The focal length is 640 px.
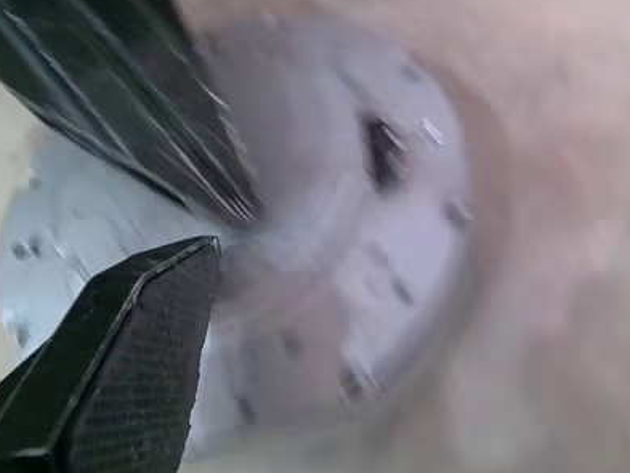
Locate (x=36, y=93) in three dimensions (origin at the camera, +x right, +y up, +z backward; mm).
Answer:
(-44, 23, -104)

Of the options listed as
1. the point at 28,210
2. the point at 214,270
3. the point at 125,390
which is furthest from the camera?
the point at 28,210

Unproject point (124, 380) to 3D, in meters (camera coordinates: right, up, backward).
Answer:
(-0.020, -0.015, -0.070)

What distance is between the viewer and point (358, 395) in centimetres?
10.8

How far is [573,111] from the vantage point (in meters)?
0.149

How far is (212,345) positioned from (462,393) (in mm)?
53

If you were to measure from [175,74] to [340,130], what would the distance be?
33mm

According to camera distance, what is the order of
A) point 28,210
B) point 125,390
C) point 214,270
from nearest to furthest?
point 125,390, point 214,270, point 28,210

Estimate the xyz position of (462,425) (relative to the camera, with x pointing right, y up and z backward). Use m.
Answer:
(0.030, -0.038, -0.127)

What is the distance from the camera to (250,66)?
13.0 cm

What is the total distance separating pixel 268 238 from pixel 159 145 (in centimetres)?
2.6

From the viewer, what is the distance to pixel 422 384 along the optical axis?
0.132m

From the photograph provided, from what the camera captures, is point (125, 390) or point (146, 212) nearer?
point (125, 390)

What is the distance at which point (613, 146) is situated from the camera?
14.3 cm

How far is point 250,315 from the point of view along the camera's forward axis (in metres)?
0.111

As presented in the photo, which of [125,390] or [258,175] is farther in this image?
[258,175]

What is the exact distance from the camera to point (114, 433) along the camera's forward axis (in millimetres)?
67

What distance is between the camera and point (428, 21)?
17.0 cm

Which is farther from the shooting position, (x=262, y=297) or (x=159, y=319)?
(x=262, y=297)

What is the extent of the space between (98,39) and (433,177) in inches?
2.41

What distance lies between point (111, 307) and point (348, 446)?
0.072m

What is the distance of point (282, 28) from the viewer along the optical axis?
0.133 meters

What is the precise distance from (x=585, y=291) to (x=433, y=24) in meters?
0.084
